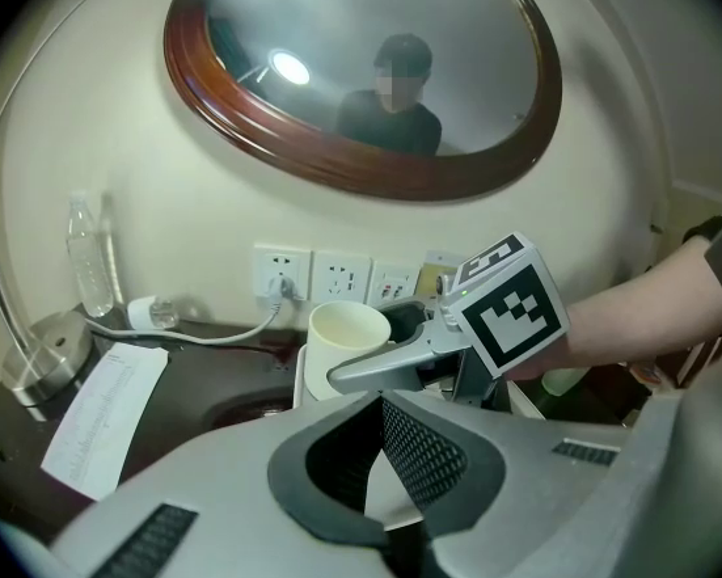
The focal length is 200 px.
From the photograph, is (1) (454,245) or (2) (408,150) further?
(1) (454,245)

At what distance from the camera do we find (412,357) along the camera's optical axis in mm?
137

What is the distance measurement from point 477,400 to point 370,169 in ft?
0.962

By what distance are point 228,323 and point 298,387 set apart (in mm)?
215

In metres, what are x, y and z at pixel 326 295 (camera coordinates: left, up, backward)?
(0.058, -0.011, -0.334)

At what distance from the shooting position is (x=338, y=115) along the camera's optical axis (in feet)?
0.723

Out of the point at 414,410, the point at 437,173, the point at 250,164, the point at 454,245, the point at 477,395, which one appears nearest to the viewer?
the point at 414,410

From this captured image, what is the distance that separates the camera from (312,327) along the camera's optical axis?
6.99 inches

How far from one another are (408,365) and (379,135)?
0.291m

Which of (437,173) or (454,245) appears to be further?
(454,245)

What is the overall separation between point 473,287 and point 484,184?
0.287 meters

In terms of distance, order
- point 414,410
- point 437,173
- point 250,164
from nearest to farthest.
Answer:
point 414,410
point 250,164
point 437,173

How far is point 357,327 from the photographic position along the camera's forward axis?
23.1 cm

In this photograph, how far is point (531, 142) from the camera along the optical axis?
0.255m

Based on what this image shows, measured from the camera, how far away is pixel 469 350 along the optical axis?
11.8 centimetres

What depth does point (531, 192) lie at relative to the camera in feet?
1.058

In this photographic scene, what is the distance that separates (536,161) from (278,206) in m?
0.530

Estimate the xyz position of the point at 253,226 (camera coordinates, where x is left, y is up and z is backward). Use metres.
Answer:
(0.162, 0.094, -0.274)

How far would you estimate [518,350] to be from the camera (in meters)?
0.103

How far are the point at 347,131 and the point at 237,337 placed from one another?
1.098 ft

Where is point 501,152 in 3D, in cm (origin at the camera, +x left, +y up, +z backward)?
(-24.6, 24.8, -26.1)

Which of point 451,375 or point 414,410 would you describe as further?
point 451,375

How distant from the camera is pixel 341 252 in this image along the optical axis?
1.030 feet
